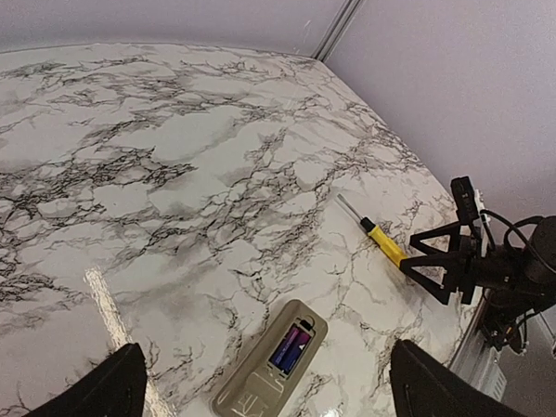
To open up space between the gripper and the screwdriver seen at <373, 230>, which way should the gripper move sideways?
left
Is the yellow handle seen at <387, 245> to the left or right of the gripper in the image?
right
